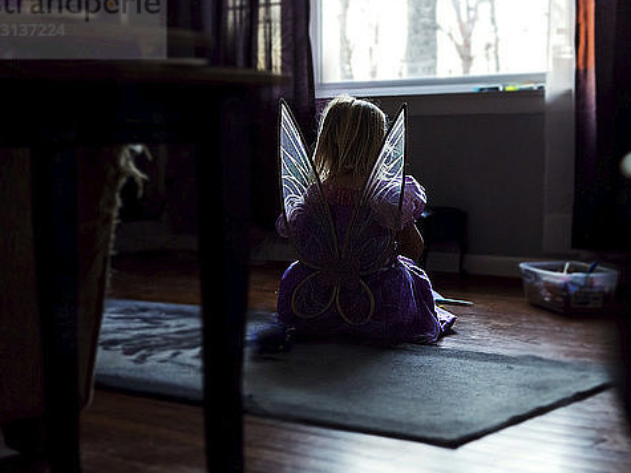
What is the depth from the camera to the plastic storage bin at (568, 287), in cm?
318.2
